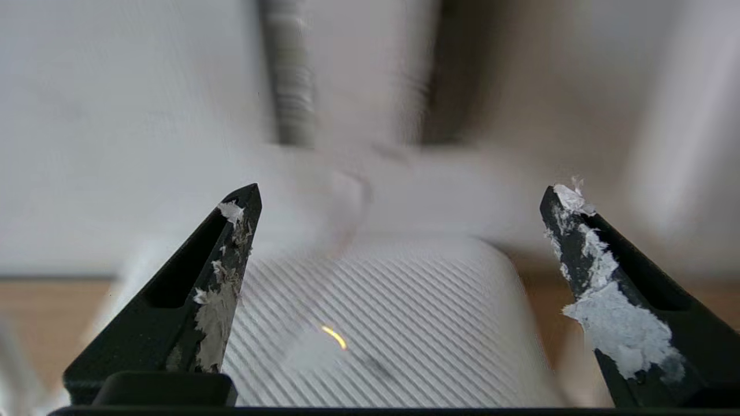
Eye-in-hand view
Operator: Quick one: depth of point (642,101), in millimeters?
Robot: 175
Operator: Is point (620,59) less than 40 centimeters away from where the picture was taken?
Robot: Yep
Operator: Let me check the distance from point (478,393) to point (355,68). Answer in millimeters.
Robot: 143
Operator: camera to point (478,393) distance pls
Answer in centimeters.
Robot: 15.6
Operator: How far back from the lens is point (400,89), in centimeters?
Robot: 15.7
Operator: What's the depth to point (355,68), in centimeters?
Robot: 14.9
